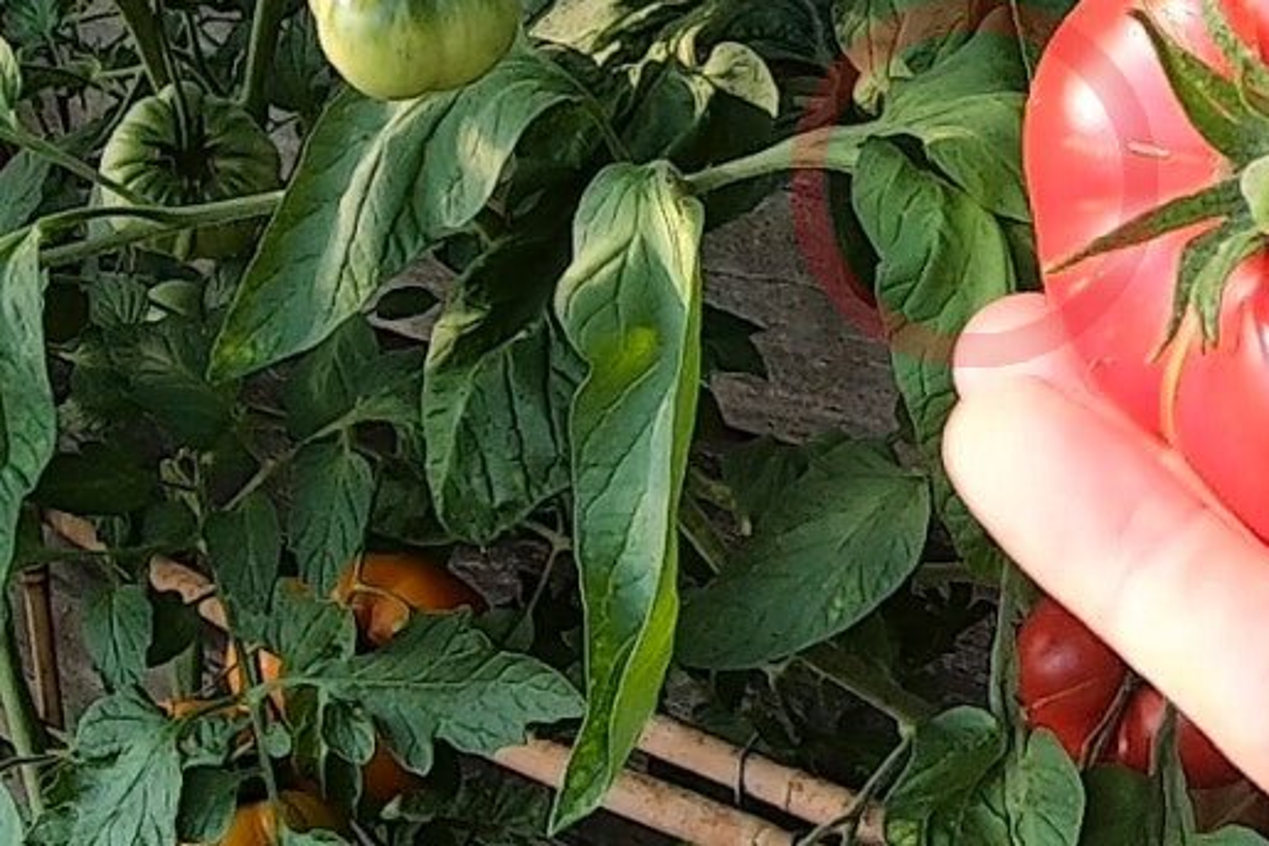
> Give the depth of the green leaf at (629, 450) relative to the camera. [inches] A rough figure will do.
Approx. 29 inches
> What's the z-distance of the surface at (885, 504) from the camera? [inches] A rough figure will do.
Approx. 36 inches
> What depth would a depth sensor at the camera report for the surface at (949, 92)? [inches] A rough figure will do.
Approx. 32 inches
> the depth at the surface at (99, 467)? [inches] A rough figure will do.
Approx. 42 inches
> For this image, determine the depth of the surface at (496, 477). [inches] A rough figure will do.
Approx. 35 inches
